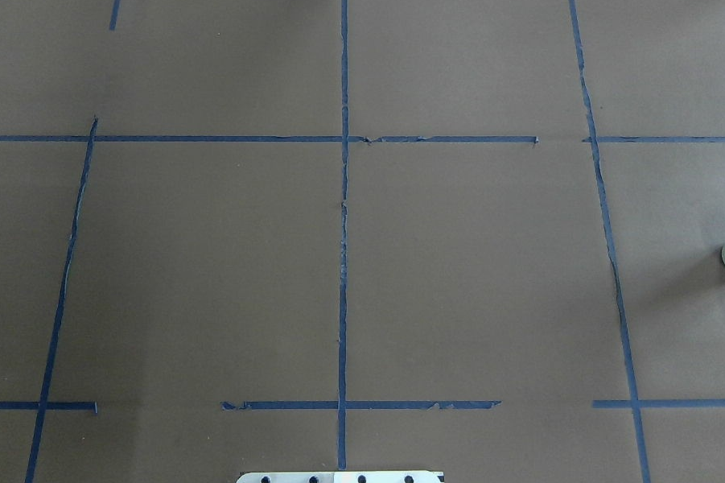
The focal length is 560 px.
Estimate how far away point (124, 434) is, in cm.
73.9
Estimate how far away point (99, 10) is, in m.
0.98
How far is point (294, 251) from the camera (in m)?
0.83
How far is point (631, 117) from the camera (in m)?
0.91
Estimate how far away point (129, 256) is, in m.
0.82
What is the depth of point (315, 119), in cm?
90.8
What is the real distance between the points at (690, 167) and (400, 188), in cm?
46.1
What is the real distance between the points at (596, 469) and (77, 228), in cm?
79.8
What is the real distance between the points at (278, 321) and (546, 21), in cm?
68.3
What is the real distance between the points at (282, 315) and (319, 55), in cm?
44.1
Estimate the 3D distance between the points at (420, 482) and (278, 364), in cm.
23.8
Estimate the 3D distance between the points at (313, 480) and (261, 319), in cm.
22.0
